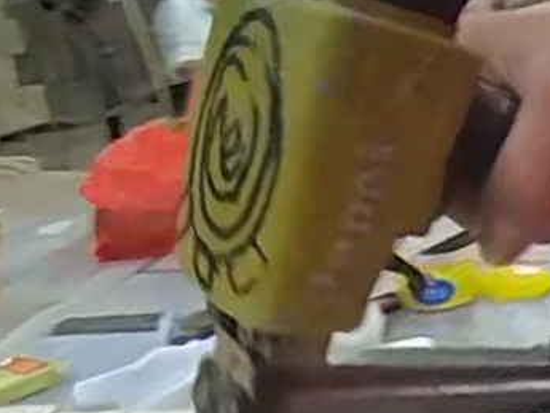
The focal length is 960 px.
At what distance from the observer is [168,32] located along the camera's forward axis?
2.857 meters

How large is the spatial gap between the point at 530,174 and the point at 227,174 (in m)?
0.093

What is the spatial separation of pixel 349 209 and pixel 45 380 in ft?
2.078

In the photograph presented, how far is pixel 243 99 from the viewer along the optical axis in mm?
247

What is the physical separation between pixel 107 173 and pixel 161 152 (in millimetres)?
76

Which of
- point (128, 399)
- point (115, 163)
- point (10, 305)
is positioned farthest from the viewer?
point (115, 163)

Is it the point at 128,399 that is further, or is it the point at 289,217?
the point at 128,399

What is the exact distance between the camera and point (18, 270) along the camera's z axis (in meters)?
1.213

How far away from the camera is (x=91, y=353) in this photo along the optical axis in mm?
960

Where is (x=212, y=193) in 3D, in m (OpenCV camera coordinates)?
(-0.016, -0.003, 0.260)

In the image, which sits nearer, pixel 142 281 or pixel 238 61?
pixel 238 61

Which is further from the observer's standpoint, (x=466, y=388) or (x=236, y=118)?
(x=466, y=388)

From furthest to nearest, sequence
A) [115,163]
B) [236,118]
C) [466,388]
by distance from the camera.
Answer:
[115,163]
[466,388]
[236,118]

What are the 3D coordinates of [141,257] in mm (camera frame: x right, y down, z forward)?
(-165, 64, 1234)

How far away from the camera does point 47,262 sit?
1.241 m

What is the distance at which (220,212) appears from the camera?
10.11 inches

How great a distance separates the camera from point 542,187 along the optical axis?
28.5 centimetres

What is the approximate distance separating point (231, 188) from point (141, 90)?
2.464 meters

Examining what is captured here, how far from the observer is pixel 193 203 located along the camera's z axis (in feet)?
0.895

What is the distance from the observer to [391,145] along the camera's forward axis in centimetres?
24.6

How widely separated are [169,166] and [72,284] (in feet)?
0.703

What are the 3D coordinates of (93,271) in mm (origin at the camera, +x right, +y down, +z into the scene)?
(-214, 78, 1184)

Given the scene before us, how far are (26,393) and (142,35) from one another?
1628 millimetres
